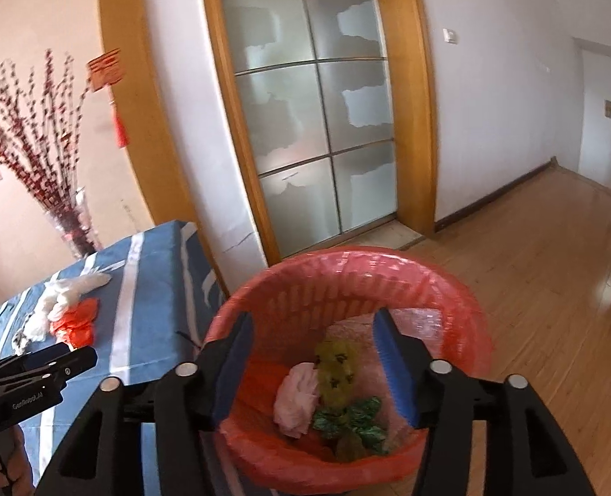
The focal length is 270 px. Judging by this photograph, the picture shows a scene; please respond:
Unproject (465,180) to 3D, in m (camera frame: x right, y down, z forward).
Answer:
(1.039, -0.439, 1.536)

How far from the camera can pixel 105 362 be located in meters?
0.23

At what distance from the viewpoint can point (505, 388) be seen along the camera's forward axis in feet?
0.19

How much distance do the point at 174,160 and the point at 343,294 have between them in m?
0.74

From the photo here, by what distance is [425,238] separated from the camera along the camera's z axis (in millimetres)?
1579

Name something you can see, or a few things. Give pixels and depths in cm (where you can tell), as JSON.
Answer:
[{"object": "pinkish-white wad", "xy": [296, 401], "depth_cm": 32.6}, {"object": "dark green bag", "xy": [354, 419], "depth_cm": 27.9}, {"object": "frosted glass door", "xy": [309, 113]}, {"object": "basket", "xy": [359, 268], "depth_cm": 34.8}, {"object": "yellow-green bag", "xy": [337, 365], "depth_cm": 34.0}]

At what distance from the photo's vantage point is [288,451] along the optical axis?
162 millimetres

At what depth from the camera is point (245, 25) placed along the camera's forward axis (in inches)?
35.38

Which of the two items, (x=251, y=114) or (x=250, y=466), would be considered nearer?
(x=250, y=466)

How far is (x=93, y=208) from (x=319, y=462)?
3.295 ft

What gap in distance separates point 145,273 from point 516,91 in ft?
8.27

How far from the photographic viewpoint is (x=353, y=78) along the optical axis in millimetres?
1230

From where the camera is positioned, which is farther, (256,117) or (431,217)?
(431,217)

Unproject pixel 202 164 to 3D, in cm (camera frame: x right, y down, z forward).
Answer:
(-35.6, -28.8, 87.2)

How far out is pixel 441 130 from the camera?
49.85 inches

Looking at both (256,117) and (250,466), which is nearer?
(250,466)

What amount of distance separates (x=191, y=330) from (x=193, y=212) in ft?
2.28

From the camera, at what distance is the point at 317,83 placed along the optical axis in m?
1.17
